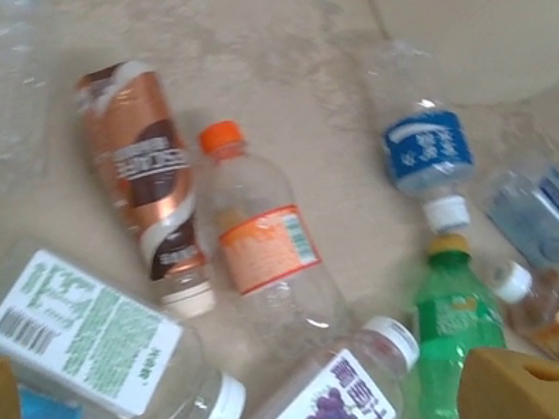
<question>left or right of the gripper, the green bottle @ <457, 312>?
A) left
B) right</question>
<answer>B</answer>
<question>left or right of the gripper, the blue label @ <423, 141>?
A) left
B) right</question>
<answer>B</answer>
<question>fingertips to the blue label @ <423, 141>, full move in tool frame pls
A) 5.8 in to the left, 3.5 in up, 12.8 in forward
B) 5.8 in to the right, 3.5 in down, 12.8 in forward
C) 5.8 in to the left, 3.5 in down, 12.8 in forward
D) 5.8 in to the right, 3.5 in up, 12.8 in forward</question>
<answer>B</answer>
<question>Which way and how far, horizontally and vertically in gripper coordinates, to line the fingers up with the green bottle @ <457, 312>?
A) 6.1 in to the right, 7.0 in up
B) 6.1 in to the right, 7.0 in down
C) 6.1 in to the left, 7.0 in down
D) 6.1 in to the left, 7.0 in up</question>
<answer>B</answer>
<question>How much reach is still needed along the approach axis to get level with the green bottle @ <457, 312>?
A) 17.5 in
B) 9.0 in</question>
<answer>B</answer>
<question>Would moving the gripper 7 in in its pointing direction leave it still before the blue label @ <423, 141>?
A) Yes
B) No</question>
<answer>A</answer>
